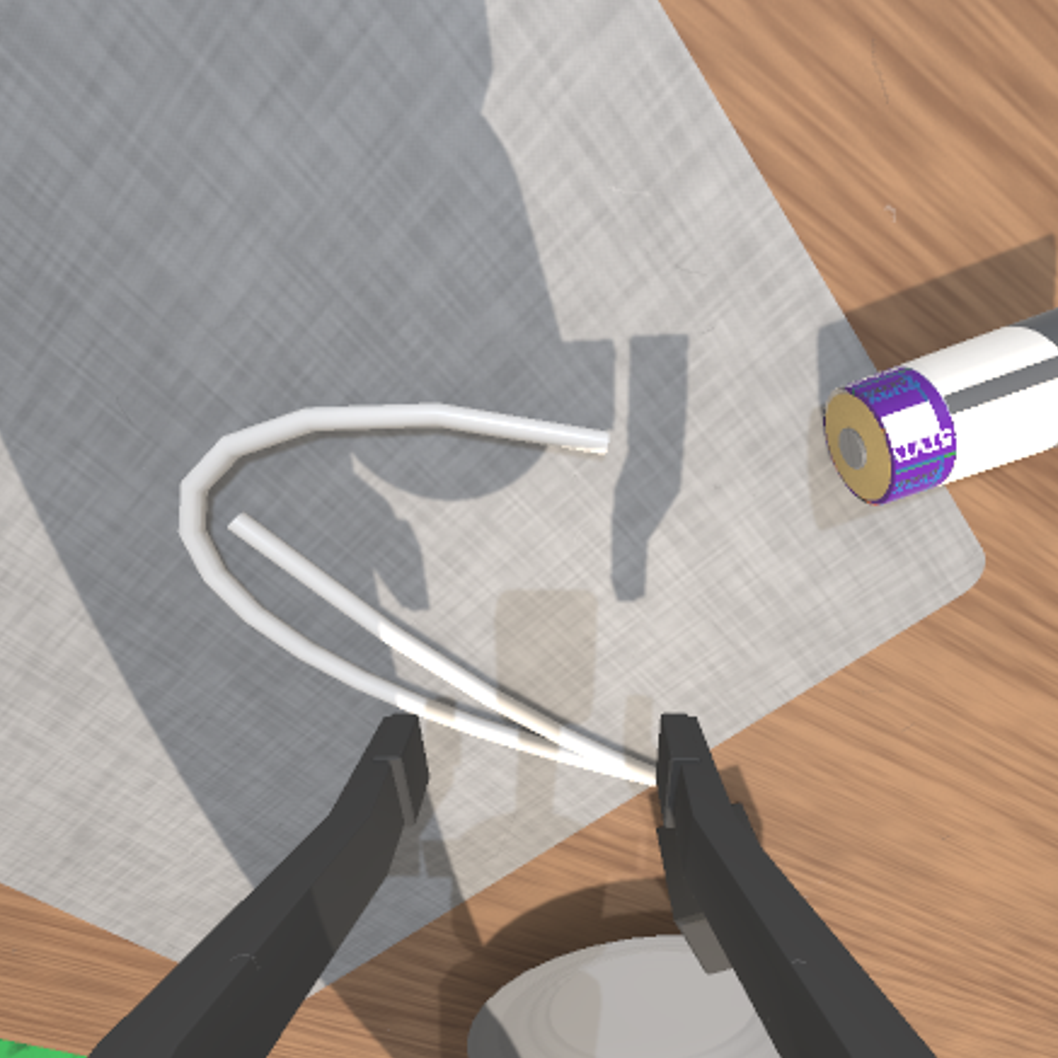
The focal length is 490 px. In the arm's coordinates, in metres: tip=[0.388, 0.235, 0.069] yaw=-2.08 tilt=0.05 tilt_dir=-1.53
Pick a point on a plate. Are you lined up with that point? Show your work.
Plate: at (628, 1039)
Going straight down, the gripper lands at: (544, 642)
Offset right in the image: about 0.038 m
Offset up in the image: about -0.273 m
Image right, in the arm's axes = (cos(yaw), sin(yaw)) = (cos(-2.08), sin(-2.08)) = (-0.487, -0.873)
Image up, in the arm's axes = (-sin(yaw), cos(yaw)) = (0.873, -0.487)
Move = offset right * image right + offset up * image up = 0.038 * (-0.487, -0.873) + (-0.273) * (0.873, -0.487) = (-0.257, 0.100) m
Target = tip + move = (0.388, 0.235) + (-0.257, 0.100) = (0.131, 0.335) m
Distance to move = sqrt((-0.257)^2 + 0.100^2) = 0.276 m
Lined up (within 0.02 m)? 0.276 >= 0.02, so no
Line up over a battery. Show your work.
Battery: at (998, 398)
Going straight down, the gripper lands at: (544, 642)
Offset right in the image: about 0.107 m
Offset up in the image: about 0.086 m
Image right, in the arm's axes = (cos(yaw), sin(yaw)) = (cos(-2.08), sin(-2.08)) = (-0.487, -0.873)
Image up, in the arm's axes = (-sin(yaw), cos(yaw)) = (0.873, -0.487)
Move = offset right * image right + offset up * image up = 0.107 * (-0.487, -0.873) + 0.086 * (0.873, -0.487) = (0.023, -0.135) m
Target = tip + move = (0.388, 0.235) + (0.023, -0.135) = (0.411, 0.100) m
Distance to move = sqrt(0.023^2 + (-0.135)^2) = 0.137 m
Already lined up (within 0.02 m)? 0.137 >= 0.02, so no
